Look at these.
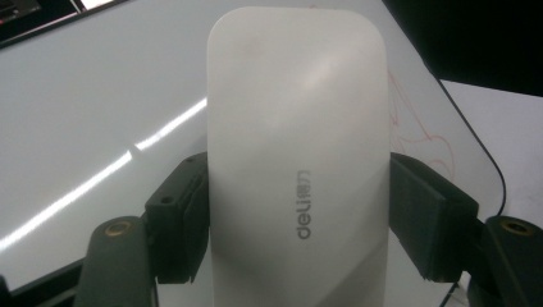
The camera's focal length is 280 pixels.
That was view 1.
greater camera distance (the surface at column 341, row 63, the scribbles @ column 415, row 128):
The scribbles @ column 415, row 128
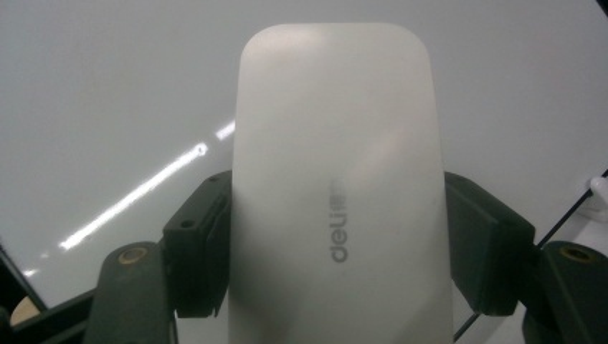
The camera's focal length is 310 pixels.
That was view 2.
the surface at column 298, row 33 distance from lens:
100 mm
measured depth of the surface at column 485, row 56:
206 mm
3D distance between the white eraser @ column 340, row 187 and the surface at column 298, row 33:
52 mm
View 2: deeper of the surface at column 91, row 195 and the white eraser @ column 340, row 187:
The surface at column 91, row 195
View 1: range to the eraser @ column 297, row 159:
88 mm
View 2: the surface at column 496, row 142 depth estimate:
196 mm
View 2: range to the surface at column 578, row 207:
204 mm
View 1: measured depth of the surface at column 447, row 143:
238 mm
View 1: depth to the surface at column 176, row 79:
181 mm
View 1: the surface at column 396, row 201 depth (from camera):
89 mm
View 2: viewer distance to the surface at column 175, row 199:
154 mm
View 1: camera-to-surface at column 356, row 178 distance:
91 mm
